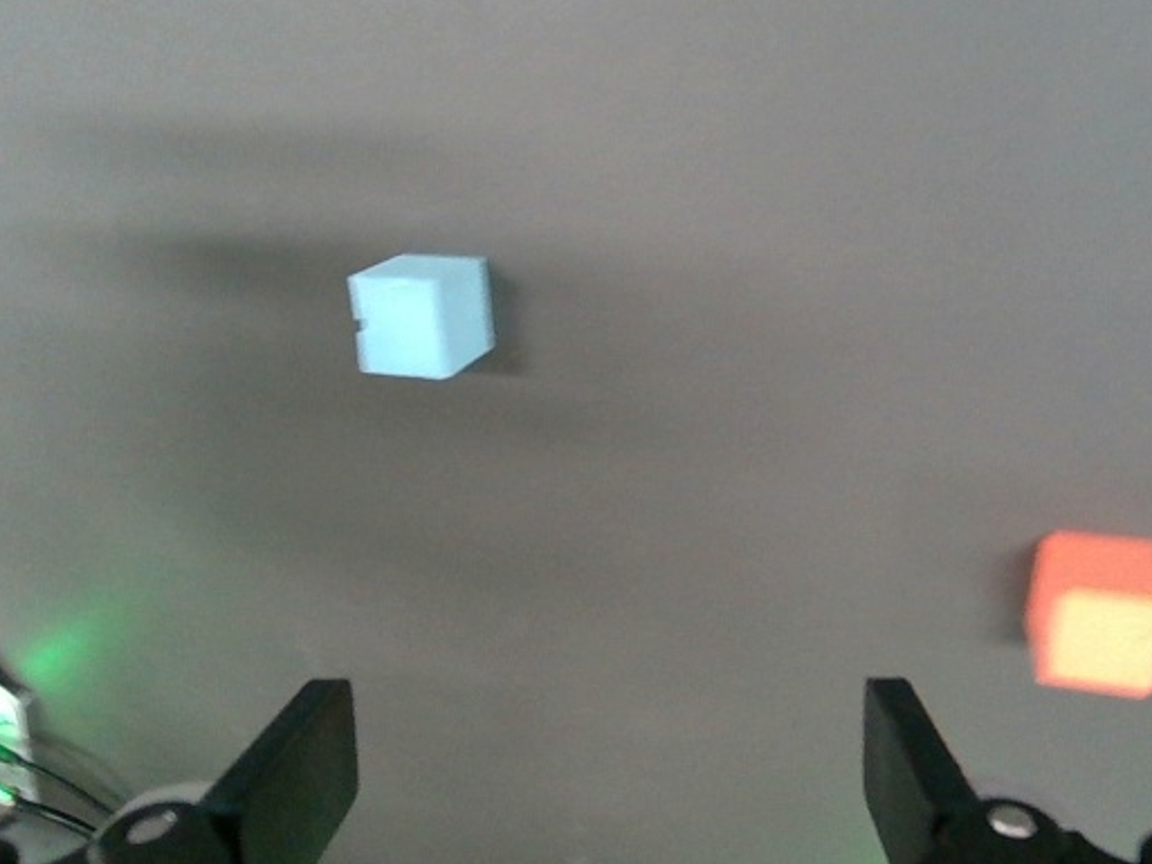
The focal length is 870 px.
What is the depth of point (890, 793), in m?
0.133
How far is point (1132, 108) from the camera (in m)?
0.429
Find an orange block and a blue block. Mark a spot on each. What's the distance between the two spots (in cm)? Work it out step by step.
Orange block: at (1105, 595), depth ≈ 47.3 cm
Blue block: at (423, 308), depth ≈ 51.0 cm
Difference in the image plane ≈ 41.6 cm
Depth difference = 51.0 - 47.3 = 3.7 cm
Straight-line distance = √(difference in the image plane² + depth difference²) = √(41.6² + 3.7²) = 41.8 cm
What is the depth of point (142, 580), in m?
0.755
